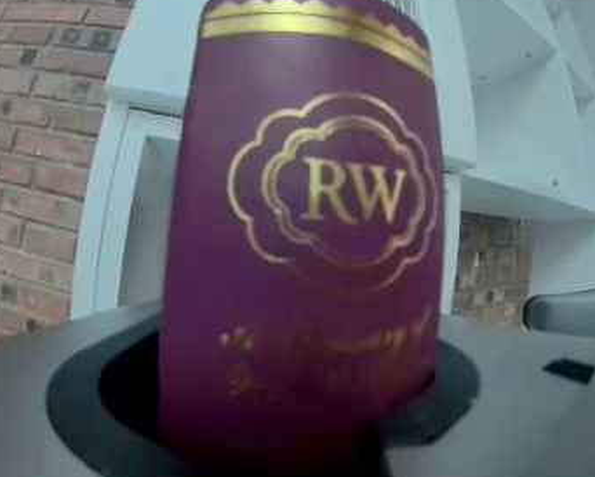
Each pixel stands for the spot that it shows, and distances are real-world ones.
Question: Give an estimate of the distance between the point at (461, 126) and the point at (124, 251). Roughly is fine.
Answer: Approx. 28 centimetres.

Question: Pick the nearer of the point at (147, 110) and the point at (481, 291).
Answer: The point at (147, 110).

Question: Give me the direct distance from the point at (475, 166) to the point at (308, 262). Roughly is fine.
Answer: Approx. 24 centimetres.

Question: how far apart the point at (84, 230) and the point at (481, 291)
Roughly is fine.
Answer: Approx. 89 centimetres.

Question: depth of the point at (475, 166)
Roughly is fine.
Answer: Approx. 21 centimetres.

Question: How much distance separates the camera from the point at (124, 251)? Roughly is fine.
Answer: Approx. 15 centimetres.

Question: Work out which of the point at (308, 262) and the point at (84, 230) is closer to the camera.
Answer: The point at (308, 262).

